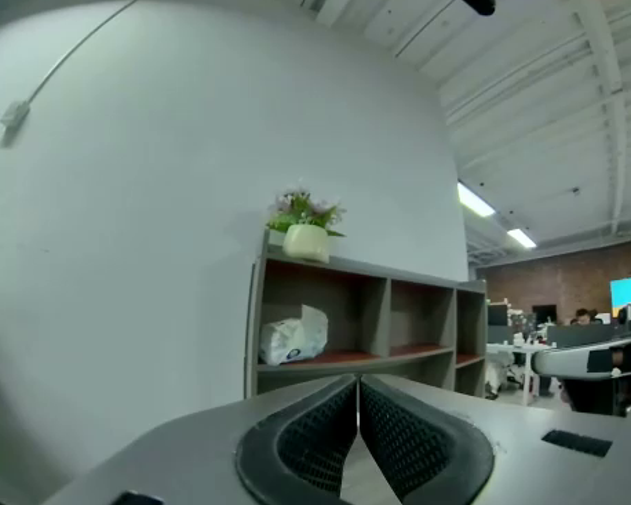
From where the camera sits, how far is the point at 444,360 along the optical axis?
0.574 meters

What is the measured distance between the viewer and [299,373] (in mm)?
495

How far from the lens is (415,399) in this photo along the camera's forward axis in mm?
68

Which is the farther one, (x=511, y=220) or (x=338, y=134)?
(x=511, y=220)

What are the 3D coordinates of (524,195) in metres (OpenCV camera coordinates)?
(3.227, -1.021, 2.284)

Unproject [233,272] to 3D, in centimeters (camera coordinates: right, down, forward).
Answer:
(-20.3, 4.7, 50.7)

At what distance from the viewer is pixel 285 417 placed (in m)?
0.060

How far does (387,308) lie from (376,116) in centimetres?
87.1

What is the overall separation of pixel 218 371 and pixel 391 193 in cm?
81.5

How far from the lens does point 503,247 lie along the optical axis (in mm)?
3857

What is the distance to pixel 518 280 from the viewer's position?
150.81 inches

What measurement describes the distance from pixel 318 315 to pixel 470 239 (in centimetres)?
460.2

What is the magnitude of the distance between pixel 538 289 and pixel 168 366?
647.4 cm

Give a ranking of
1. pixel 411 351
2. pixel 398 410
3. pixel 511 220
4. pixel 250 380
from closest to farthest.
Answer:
pixel 398 410 → pixel 250 380 → pixel 411 351 → pixel 511 220

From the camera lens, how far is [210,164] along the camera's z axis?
54.4 cm

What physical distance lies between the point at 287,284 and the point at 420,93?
1551mm

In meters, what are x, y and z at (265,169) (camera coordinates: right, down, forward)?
(-0.150, -0.244, 0.600)

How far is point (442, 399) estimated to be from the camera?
0.062m

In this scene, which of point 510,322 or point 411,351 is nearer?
point 411,351

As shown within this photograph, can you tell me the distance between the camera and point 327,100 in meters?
0.768

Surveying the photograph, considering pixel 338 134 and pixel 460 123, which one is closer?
pixel 338 134

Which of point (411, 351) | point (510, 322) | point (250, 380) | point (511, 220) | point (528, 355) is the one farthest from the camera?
point (511, 220)

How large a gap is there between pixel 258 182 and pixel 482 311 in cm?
97.7
